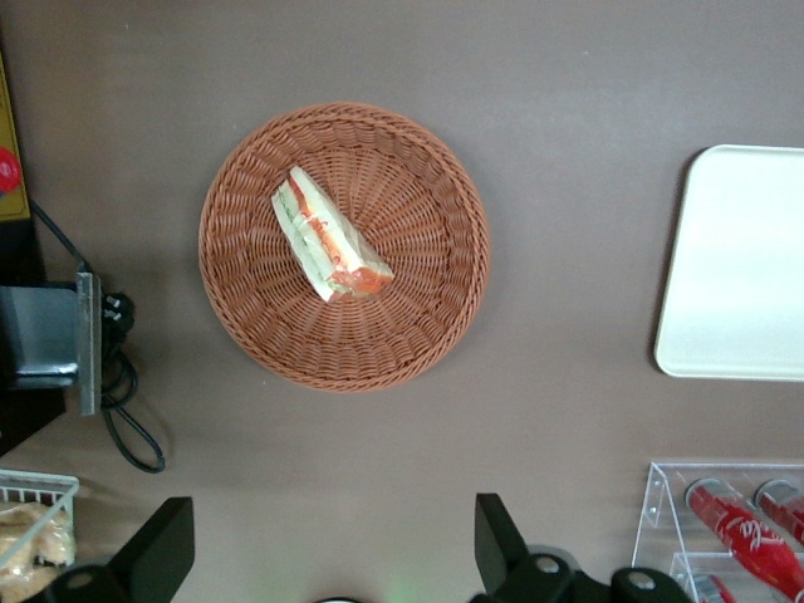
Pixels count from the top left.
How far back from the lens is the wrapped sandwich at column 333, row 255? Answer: The wrapped sandwich at column 333, row 255 sits about 42.5 centimetres away.
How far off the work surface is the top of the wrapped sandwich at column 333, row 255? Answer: Its top is 13.2 centimetres up.
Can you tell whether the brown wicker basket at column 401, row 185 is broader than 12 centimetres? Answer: Yes
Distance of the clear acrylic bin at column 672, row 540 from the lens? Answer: The camera is 65.0 centimetres from the clear acrylic bin at column 672, row 540.
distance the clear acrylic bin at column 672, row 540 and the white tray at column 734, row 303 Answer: Roughly 33.1 centimetres in a straight line.
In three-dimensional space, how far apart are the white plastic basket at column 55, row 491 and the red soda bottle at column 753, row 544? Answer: Best guess: 81.7 centimetres.
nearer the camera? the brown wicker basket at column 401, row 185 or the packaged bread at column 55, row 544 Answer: Looks like the brown wicker basket.
